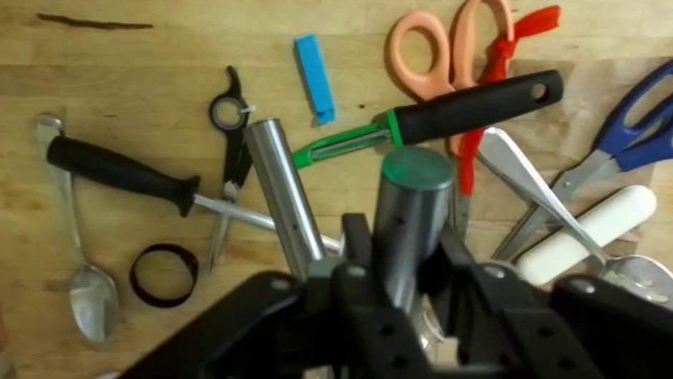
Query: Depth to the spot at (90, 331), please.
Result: roughly 16.9in
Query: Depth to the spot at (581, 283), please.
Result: roughly 4.9in
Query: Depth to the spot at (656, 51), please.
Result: roughly 14.9in
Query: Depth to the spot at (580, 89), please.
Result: roughly 15.2in
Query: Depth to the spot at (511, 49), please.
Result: roughly 14.5in
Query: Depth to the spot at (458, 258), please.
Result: roughly 5.6in
